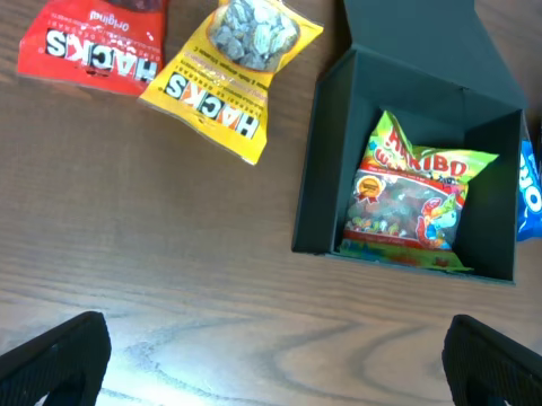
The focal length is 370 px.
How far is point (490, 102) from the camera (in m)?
0.36
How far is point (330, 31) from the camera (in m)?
0.40
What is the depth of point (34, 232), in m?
0.30
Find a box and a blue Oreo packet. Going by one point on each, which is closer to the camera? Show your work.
Box: pixel (420, 69), depth ~ 33.3 cm
Blue Oreo packet: pixel (533, 226), depth ~ 42.2 cm
Depths: 33.3 < 42.2
Answer: box
